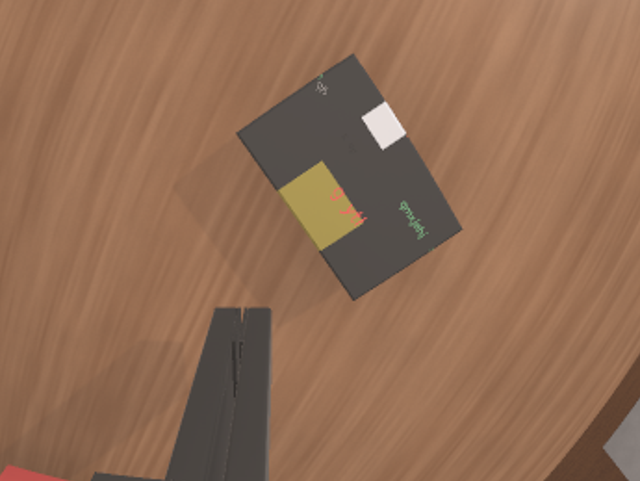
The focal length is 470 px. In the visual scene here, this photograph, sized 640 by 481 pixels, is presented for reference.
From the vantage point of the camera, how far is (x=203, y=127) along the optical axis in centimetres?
14.7

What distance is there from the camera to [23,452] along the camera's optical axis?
18.1 centimetres

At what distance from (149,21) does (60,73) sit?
0.04 metres

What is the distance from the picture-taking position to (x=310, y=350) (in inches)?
6.72

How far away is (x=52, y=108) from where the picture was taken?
0.462 feet

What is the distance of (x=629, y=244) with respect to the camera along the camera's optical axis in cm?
16.8

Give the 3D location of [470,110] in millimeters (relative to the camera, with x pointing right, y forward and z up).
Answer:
(51, 150, 43)

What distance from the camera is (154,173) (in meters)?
0.15

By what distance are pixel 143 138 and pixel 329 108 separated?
0.07 meters

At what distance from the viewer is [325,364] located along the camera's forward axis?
6.81 inches

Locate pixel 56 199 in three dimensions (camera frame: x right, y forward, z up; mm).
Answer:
(-94, 150, 14)

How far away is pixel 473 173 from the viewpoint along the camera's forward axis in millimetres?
156
